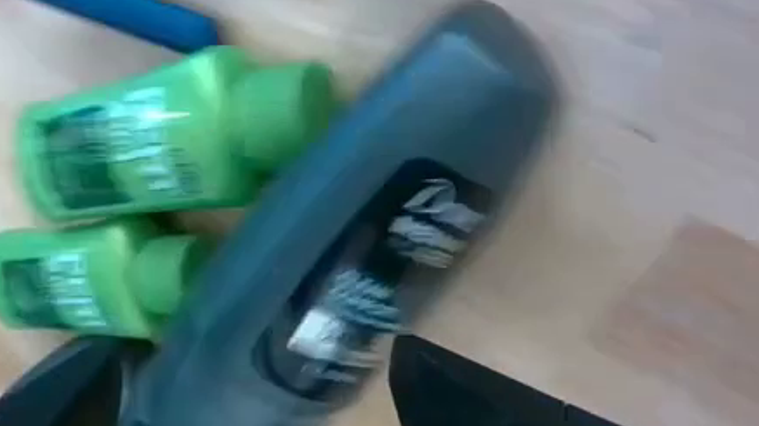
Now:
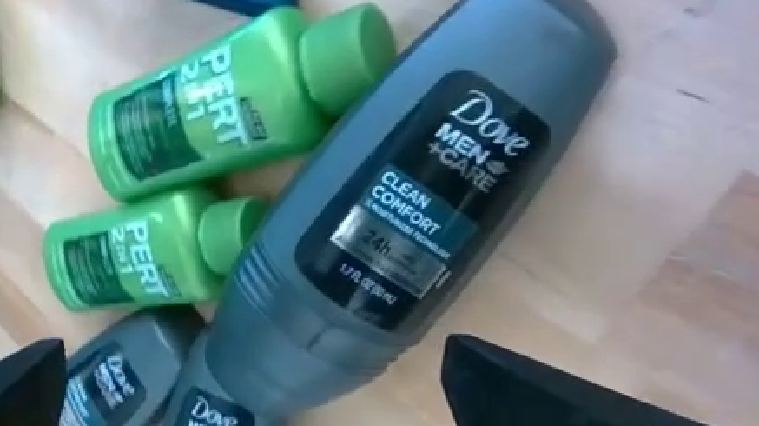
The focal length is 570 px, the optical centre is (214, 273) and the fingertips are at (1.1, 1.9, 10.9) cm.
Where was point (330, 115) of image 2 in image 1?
[264, 171]
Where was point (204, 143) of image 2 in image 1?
[134, 187]
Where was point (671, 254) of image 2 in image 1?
[618, 299]
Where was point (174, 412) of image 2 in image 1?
out of view
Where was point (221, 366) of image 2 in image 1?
[165, 409]
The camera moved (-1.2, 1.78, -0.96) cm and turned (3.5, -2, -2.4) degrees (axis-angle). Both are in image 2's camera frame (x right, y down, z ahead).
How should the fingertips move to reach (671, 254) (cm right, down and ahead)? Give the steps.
In image 1: (618, 299)
Lens distortion: small
Corrected for the turn = (618, 299) rotated by (-3.5, 2, 2.4) degrees = (649, 353)
Parallax in y = 353 − 254 = 99 px
Pixels from centre = 353 − 273 = 80 px
Depth = (focal length × move down − pixels from centre × move ahead) / parallax = (570 × 1.78 − 80 × (-0.96)) / 99 = (1014.6 − (-76.8)) / 99 = 1091.4 / 99 = 11.0 cm
Right of the camera ≈ 9.0 cm
Down from the camera ≈ -0.4 cm
Offset = (right, down, depth) − fingertips = (9.0, -0.4, 11.0) − (1.1, 1.9, 10.9) = (7.9, -2.3, 0.1) cm
Between the fingers? no
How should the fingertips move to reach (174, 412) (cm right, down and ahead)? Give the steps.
In image 1: out of view, so can't triangulate
Estimated depth ≈ 18.3 cm
Right of the camera = (x − centre x) × depth / focal length = (174 − 214) × 18.3 / 570 = -1.3 cm
Down from the camera = (y − centre y) × depth / focal length = (412 − 273) × 18.3 / 570 = 4.5 cm
Offset = (right, down, depth) − fingertips = (-1.3, 4.5, 18.3) − (1.1, 1.9, 10.9) = (-2.4, 2.6, 7.4) cm
Between the fingers? no
